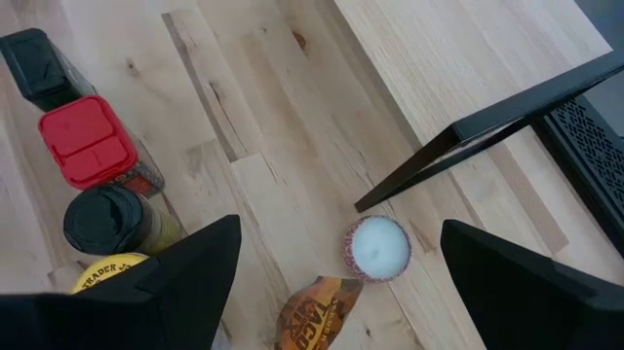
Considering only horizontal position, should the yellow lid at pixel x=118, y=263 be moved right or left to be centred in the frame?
right

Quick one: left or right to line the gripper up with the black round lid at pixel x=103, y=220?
left

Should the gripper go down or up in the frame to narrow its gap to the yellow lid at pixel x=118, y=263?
down

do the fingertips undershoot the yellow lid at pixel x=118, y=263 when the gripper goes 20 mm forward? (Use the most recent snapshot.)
yes

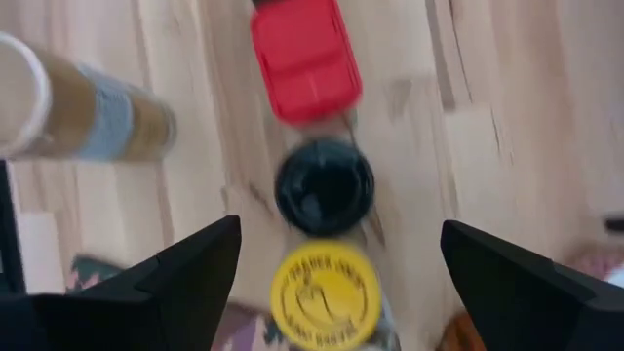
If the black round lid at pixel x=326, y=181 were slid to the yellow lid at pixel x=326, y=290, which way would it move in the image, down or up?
down

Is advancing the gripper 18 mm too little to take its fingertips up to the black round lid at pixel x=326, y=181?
yes

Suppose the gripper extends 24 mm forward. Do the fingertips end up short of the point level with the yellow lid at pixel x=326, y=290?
no

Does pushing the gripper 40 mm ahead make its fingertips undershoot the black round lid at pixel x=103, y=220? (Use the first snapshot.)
yes

